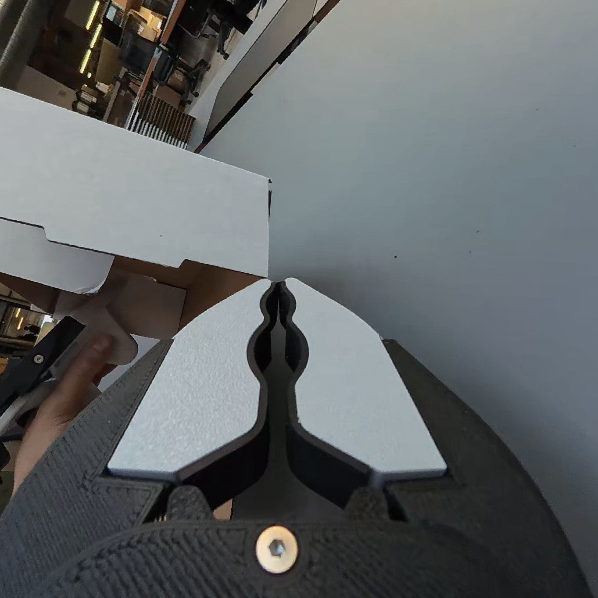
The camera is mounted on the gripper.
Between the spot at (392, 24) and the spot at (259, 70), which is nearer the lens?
spot at (392, 24)
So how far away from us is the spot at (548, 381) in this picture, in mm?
95
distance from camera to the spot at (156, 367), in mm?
84
